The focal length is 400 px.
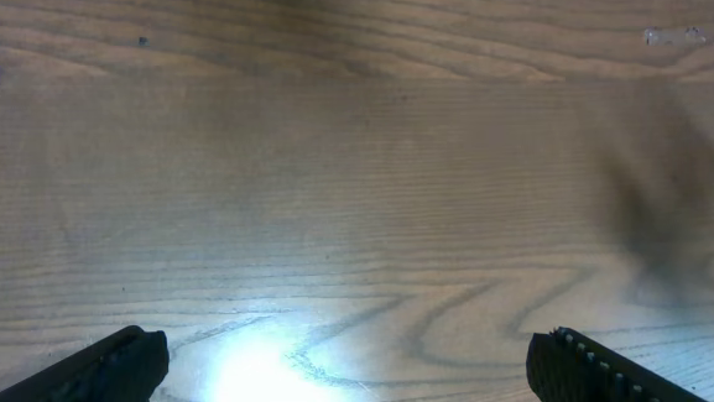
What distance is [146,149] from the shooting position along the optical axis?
0.278 m

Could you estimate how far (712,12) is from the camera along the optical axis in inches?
16.66

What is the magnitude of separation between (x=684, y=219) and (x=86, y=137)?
547 mm

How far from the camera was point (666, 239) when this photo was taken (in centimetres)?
41.0

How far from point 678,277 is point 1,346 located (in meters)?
0.588

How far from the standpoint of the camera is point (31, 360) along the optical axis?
0.260 metres

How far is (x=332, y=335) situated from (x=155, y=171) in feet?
0.592

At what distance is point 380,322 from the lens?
327 mm

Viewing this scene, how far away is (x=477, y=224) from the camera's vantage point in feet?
1.150

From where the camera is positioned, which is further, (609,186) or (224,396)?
(609,186)

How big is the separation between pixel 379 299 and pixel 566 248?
18.8 cm

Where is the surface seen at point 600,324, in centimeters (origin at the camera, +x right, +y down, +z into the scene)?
(23.7, 12.0, 38.9)

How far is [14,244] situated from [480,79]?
36.9 centimetres

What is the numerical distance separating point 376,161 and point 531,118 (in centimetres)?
15.3

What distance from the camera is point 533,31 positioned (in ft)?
1.196

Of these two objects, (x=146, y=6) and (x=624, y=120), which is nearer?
(x=146, y=6)

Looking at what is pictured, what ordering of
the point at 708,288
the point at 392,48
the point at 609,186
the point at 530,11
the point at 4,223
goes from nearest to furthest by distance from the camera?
the point at 4,223 < the point at 392,48 < the point at 530,11 < the point at 609,186 < the point at 708,288

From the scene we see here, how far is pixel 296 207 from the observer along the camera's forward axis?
0.307 meters

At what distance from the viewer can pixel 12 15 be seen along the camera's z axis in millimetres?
256

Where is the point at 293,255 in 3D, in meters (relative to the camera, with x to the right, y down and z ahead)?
(-0.049, 0.042, 0.307)

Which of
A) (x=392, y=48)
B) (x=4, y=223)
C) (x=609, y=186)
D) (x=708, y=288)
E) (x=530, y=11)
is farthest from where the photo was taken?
(x=708, y=288)

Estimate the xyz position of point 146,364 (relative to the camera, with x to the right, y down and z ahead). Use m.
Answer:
(-0.049, 0.038, 0.091)

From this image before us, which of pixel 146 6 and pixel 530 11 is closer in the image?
pixel 146 6
